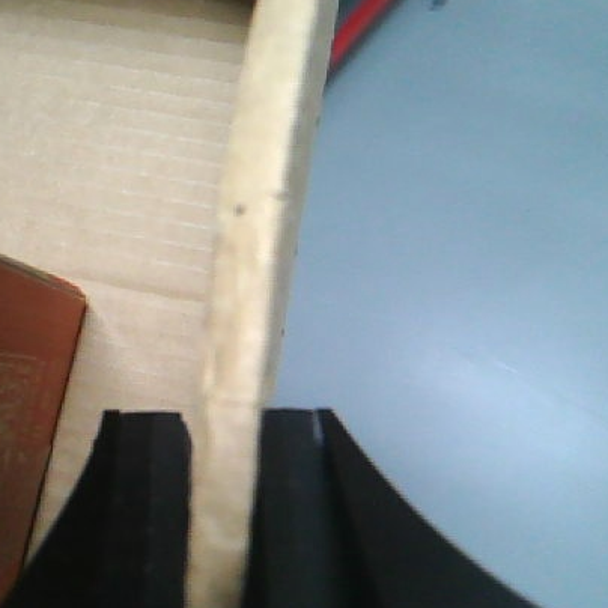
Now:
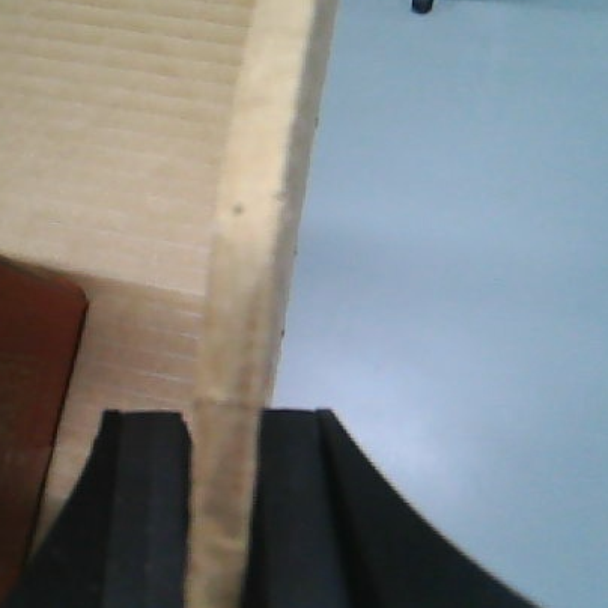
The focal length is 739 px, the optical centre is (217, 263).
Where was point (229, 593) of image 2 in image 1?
moved
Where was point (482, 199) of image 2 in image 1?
[482, 198]
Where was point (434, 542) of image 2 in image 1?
on the gripper
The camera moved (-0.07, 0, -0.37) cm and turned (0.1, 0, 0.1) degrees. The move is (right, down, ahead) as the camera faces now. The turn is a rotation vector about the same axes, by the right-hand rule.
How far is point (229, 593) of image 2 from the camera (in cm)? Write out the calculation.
In image 1: it moved, so can't triangulate
Depth by eye ≈ 9.0 cm
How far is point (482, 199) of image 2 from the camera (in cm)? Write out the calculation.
In image 1: (482, 198)
Lens distortion: small
Corrected for the turn = (482, 198) rotated by (-0.1, 0, -0.1) degrees = (482, 199)
Parallax in x = 482 - 482 = 0 px, too small to triangulate
Depth by eye ≈ 108.8 cm
